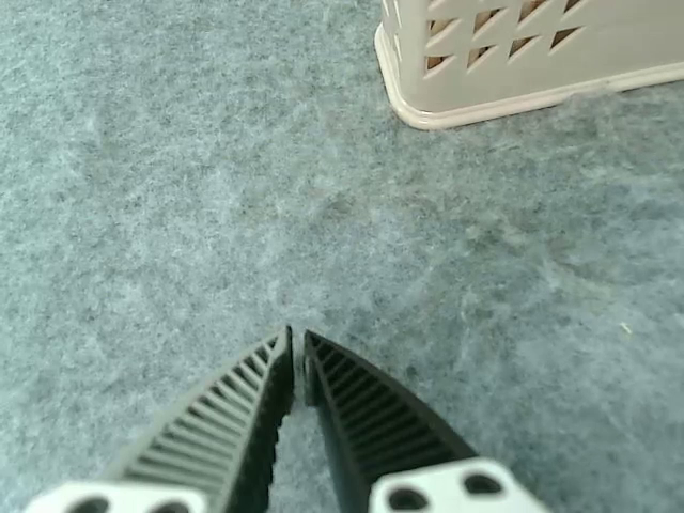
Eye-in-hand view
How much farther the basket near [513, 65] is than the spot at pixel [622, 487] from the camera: 0.032 metres.
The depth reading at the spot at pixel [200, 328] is 0.161 metres.
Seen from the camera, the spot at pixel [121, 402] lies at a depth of 0.154 metres.
